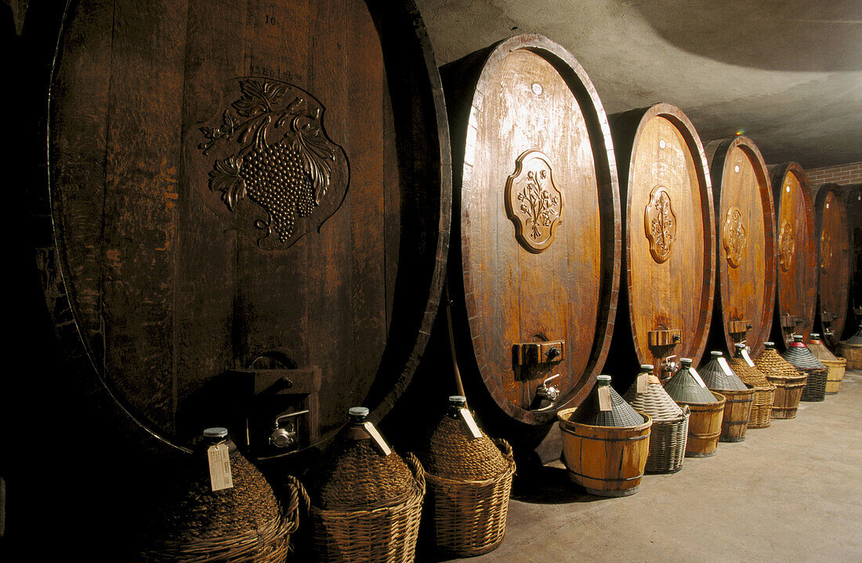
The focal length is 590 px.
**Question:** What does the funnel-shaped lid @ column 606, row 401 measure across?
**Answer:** about 0.36m

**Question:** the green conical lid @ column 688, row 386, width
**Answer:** about 0.35m

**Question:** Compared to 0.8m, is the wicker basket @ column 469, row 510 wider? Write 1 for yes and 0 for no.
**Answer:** 0

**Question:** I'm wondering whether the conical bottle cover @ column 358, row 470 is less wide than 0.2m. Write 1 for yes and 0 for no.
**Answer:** 0

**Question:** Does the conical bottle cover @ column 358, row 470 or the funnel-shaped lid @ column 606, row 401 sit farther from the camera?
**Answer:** the funnel-shaped lid

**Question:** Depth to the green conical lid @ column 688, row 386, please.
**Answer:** about 4.18m

